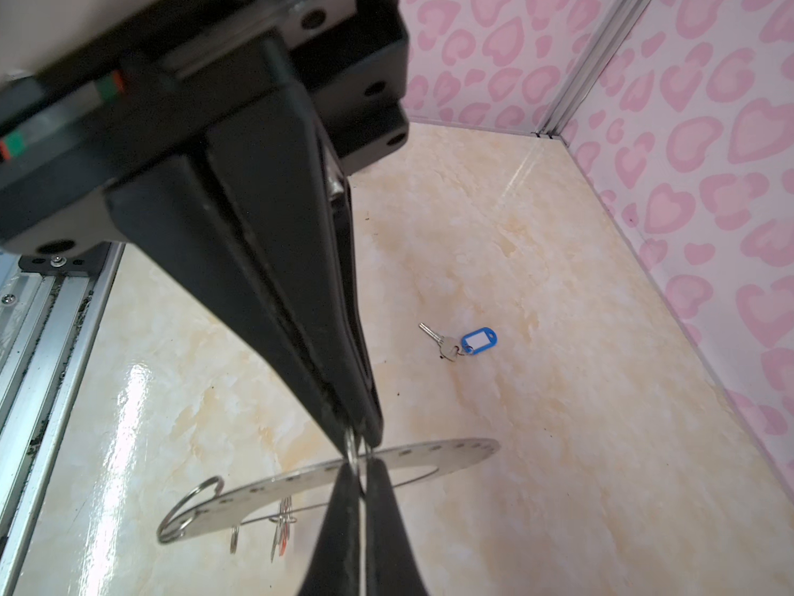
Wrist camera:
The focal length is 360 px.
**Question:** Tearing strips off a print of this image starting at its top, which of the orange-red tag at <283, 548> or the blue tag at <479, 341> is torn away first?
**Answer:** the blue tag

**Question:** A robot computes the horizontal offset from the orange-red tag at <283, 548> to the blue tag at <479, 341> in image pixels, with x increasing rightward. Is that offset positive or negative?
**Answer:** positive

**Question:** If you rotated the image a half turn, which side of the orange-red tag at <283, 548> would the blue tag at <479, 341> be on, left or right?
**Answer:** left

